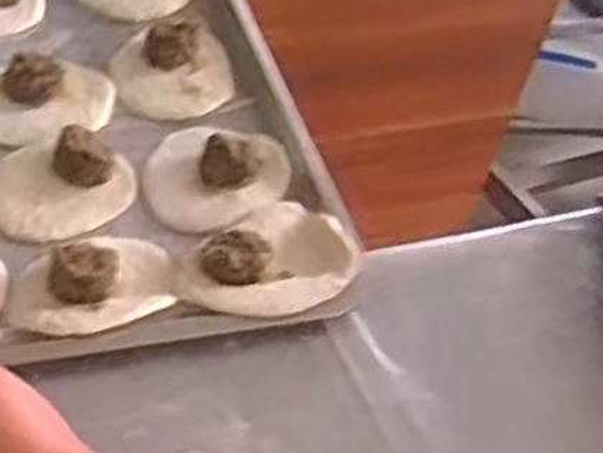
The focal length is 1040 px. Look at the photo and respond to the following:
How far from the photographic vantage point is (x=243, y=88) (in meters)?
0.794

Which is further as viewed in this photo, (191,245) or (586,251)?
(586,251)

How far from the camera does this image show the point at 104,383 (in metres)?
0.591

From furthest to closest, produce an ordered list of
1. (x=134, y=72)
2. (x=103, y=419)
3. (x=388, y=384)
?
(x=134, y=72) > (x=388, y=384) > (x=103, y=419)

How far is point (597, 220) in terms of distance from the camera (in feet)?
2.601

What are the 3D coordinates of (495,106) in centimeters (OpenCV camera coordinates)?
(23.1, -14.7, 132.7)

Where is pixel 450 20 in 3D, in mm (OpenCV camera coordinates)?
(166, -234, 1232)

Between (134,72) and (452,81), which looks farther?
(452,81)

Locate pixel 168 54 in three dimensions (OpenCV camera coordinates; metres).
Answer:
(-0.102, -0.131, 0.788)

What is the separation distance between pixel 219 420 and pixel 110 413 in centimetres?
6.5

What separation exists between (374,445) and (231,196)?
198 mm

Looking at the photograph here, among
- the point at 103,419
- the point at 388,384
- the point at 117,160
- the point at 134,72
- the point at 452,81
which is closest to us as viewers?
the point at 103,419

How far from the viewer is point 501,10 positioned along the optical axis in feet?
4.073

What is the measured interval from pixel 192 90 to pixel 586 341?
1.075 ft

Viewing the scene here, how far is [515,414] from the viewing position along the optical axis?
652 millimetres

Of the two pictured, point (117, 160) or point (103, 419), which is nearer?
point (103, 419)

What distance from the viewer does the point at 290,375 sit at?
2.074ft

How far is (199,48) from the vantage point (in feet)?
2.647

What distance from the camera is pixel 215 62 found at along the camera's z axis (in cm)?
80.7

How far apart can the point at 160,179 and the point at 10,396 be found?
27.8 cm

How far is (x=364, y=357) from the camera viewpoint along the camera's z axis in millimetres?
656

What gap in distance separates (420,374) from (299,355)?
0.075 meters

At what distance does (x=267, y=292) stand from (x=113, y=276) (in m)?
0.096
